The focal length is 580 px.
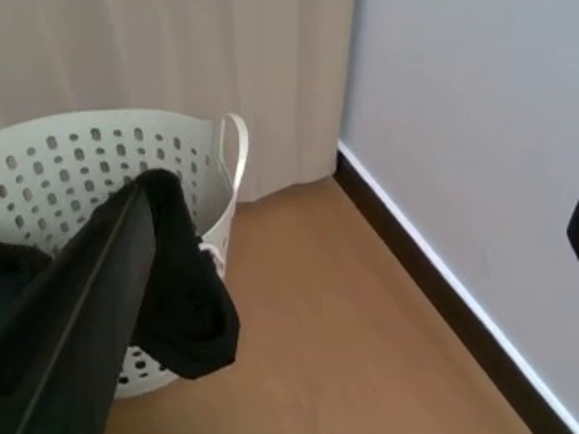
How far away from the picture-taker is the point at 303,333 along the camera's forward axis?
3.434 ft

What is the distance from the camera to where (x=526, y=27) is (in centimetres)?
69.9

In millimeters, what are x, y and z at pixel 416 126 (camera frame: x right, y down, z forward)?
(216, -153, 977)

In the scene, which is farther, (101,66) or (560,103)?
(101,66)

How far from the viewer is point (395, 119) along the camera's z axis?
103.3 centimetres

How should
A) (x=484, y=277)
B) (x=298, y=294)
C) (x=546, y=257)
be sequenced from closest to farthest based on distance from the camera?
(x=546, y=257) → (x=484, y=277) → (x=298, y=294)

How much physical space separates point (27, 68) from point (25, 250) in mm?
301

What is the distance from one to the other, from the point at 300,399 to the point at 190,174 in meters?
0.42

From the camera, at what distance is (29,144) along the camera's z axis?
93.9cm

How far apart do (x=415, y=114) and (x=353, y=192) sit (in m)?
0.31

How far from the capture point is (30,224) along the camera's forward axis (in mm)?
1001

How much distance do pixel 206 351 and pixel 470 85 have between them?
20.55 inches

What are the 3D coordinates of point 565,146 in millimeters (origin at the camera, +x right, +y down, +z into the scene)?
(342, -88, 701)

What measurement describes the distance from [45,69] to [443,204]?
2.177 ft

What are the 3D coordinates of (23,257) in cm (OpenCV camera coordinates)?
(-32.0, 5.0, 71.1)

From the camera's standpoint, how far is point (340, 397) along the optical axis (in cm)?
96.0

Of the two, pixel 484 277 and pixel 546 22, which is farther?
pixel 484 277

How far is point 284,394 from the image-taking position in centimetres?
96.4

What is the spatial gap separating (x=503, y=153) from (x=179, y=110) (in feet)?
1.76

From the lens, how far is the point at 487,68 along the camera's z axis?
30.78 inches

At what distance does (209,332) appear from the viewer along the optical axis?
669 millimetres

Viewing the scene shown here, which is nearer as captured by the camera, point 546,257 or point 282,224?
point 546,257

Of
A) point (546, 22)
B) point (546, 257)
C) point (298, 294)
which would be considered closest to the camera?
point (546, 22)
